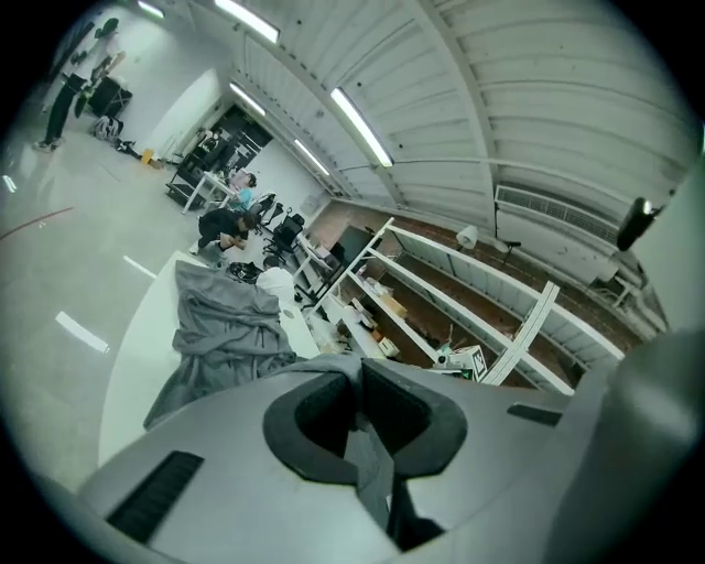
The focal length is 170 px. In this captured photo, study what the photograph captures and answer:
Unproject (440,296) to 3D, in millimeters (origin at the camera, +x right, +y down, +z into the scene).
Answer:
(728, 157, 1365)

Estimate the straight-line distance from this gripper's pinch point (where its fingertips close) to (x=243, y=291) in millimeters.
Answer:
628

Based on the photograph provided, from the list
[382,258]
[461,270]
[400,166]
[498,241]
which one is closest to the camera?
[498,241]

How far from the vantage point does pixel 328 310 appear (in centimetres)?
307.1

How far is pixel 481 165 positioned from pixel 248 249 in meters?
3.877

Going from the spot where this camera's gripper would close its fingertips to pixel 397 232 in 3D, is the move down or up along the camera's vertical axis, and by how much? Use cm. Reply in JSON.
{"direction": "up", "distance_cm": 68.6}

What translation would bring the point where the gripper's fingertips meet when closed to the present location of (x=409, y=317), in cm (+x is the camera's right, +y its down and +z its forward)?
(68.4, 46.1, 200.5)

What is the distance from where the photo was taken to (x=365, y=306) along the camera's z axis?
89.74 inches

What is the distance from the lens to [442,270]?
2109 millimetres

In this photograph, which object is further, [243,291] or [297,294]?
[297,294]

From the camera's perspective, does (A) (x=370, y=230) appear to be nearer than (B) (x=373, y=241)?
No

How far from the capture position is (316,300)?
129.04 inches

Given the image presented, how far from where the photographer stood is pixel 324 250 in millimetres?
3659

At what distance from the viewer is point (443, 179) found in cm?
203.0

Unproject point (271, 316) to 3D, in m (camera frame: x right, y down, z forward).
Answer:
(-0.316, 0.140, 0.570)

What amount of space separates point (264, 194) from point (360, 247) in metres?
2.162

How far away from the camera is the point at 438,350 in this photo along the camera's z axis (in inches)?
51.47

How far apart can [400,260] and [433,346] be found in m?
1.562

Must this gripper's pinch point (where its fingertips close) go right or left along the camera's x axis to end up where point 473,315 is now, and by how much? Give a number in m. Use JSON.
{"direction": "right", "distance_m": 0.894}

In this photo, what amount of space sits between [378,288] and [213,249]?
2.370m

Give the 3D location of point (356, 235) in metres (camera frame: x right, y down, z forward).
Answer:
(-0.008, -0.829, 3.082)

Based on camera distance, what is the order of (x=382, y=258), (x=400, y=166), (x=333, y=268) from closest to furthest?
(x=382, y=258) → (x=400, y=166) → (x=333, y=268)

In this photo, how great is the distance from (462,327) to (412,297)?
75.6cm

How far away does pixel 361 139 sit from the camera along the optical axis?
235.1 centimetres

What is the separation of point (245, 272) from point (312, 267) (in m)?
2.411

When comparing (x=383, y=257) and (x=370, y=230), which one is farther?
(x=370, y=230)

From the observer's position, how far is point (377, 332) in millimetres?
2033
